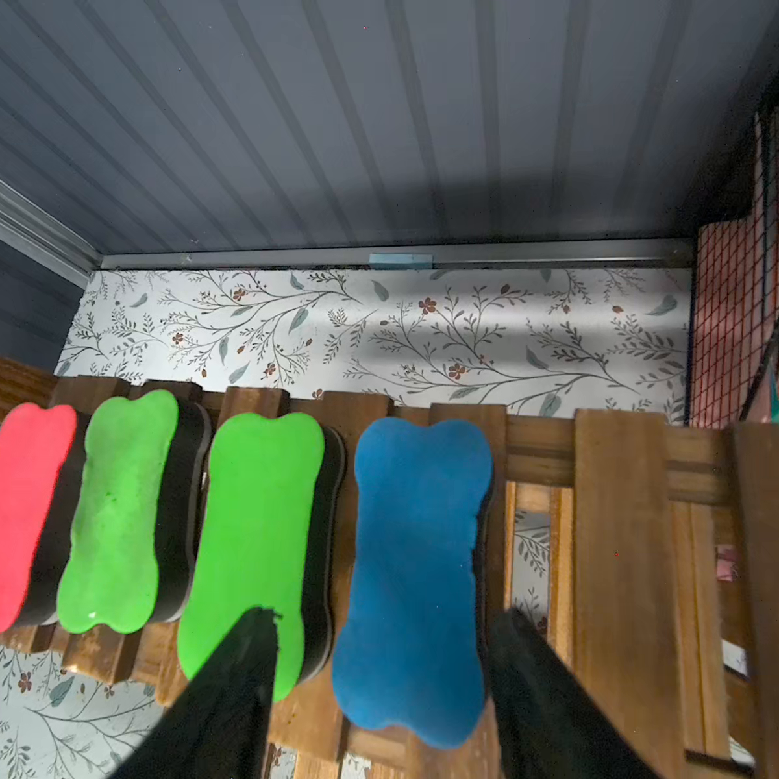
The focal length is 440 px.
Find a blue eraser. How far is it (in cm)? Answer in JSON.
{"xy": [408, 674], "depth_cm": 10.3}
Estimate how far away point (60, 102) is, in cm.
40.1
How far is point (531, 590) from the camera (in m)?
0.359
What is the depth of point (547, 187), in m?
0.391
